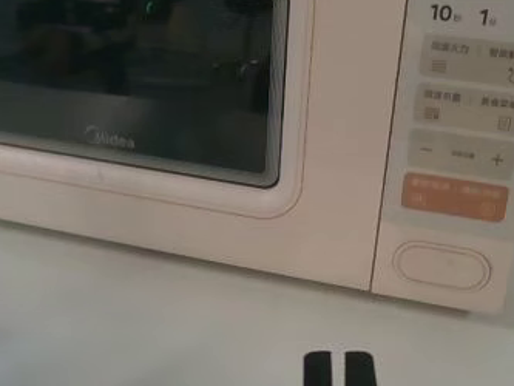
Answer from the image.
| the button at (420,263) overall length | 57 mm |
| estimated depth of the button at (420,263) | 366 mm |
